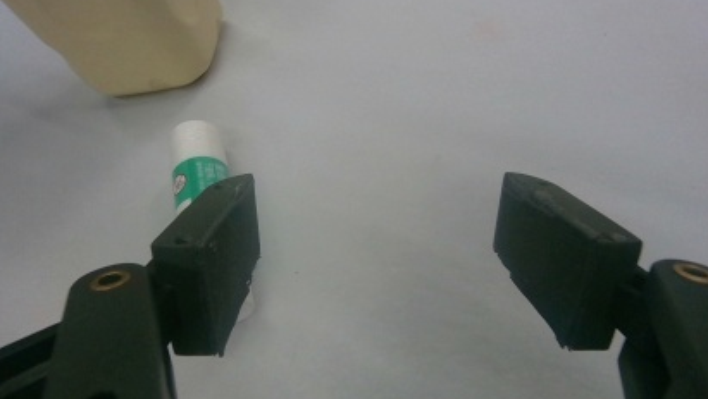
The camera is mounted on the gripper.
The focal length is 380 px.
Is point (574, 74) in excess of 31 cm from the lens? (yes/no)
No
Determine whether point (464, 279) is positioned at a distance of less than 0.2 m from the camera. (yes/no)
Yes
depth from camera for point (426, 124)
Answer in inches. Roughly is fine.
Somewhere near 7 in.
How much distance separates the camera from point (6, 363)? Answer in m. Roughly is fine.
Estimated at 0.06 m.
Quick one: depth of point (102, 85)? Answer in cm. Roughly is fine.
It's roughly 22 cm from the lens.
